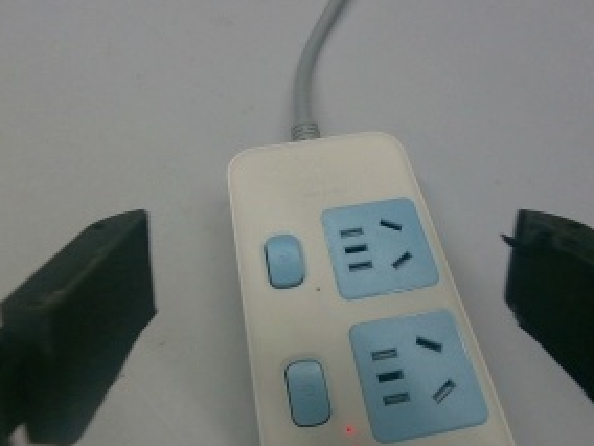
Operator: Could you tell me how long the small blue button at 283,254 is in the real world (centimeters)? Use a full sentence.
Robot: The physical length of the small blue button at 283,254 comes to roughly 1.9 centimeters.
Operator: How wide is the small blue button at 283,254 from the gripper's point of view (centimeters)? Use a full sentence.
Robot: The width across the small blue button at 283,254 works out to 1.1 centimeters.
Operator: Range to the small blue button at 283,254 (centimeters)? Use a full sentence.
Robot: The camera is separated from the small blue button at 283,254 by 15.4 centimeters.
